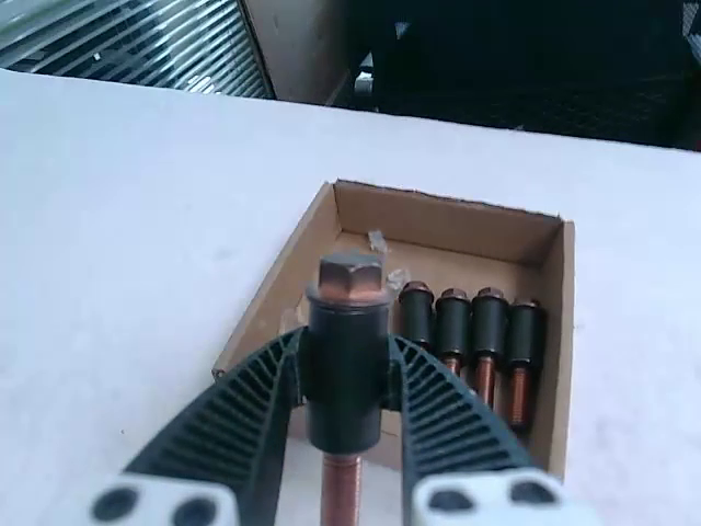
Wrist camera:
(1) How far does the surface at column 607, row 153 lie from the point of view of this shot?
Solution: About 437 mm.
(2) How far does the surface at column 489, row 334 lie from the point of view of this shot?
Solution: About 273 mm.
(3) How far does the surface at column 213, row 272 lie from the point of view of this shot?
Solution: About 363 mm.
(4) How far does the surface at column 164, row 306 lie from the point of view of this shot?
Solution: About 342 mm.
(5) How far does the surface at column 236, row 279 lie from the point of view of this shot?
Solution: About 357 mm.
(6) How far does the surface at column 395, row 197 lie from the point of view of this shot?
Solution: About 330 mm.
